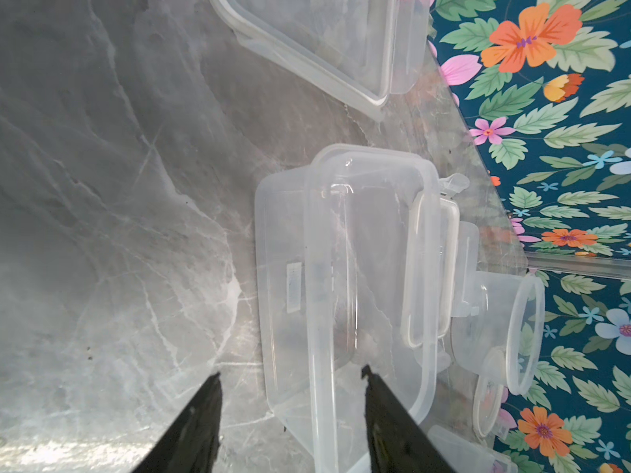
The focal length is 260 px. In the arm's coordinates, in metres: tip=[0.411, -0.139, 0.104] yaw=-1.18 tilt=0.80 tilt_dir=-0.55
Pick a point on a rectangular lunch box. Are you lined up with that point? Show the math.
Rectangular lunch box: at (341, 266)
Going straight down, the gripper lands at: (208, 323)
Offset right in the image ≈ 0.118 m
Offset up in the image ≈ 0.023 m
Image right, in the arm's axes = (cos(yaw), sin(yaw)) = (cos(-1.18), sin(-1.18)) = (0.381, -0.925)
Image up, in the arm's axes = (-sin(yaw), cos(yaw)) = (0.925, 0.381)
Move = offset right × image right + offset up × image up = 0.118 × (0.381, -0.925) + 0.023 × (0.925, 0.381) = (0.066, -0.100) m
Target = tip + move = (0.411, -0.139) + (0.066, -0.100) = (0.477, -0.239) m
Distance to move = √(0.066² + (-0.100)²) = 0.120 m
Lined up (within 0.02 m)? 0.120 ≥ 0.02, so no
